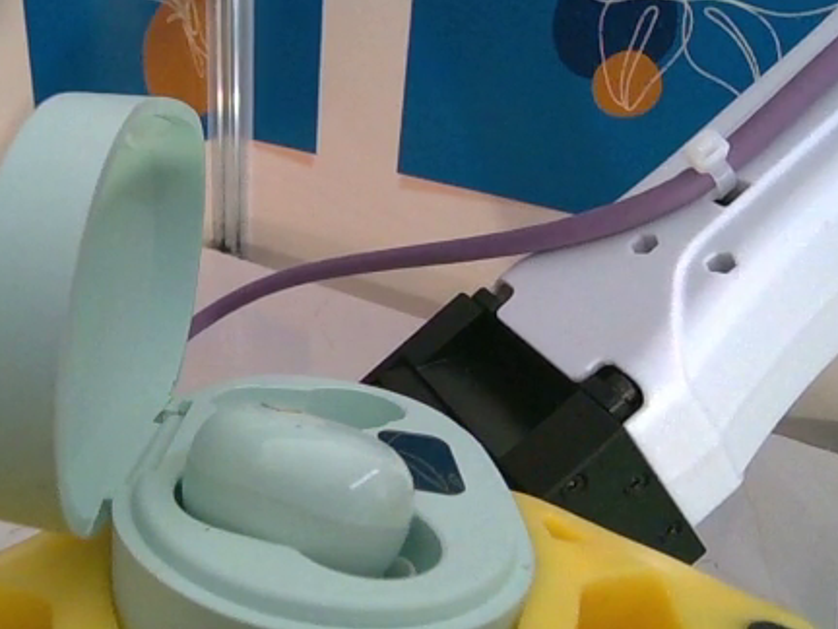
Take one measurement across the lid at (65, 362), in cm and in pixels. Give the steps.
Physical span ≈ 3.6 cm
Edges: (33, 524), (119, 96)
Span in the image = √((119 - 33)² + (524 - 96)²) = 437 px
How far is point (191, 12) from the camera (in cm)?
88.4
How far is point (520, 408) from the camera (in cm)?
17.8
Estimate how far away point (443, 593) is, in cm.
5.7
